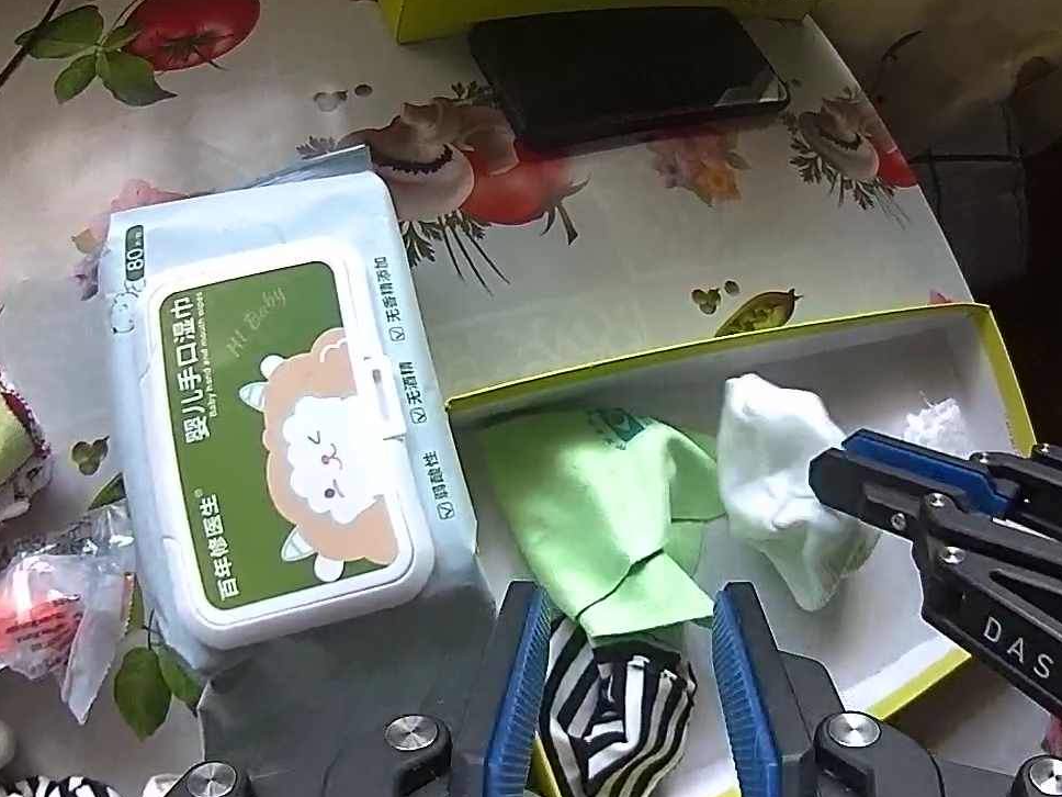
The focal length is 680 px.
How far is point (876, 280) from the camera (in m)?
0.34
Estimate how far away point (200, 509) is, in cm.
13.3
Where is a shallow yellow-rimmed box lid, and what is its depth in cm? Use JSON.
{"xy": [994, 359], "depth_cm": 32.1}
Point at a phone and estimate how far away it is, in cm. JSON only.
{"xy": [631, 75], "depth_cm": 29.3}
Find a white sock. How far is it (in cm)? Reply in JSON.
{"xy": [784, 485], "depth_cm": 22.5}
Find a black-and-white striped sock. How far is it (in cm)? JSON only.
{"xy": [620, 725], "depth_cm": 19.5}
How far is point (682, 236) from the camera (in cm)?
29.1
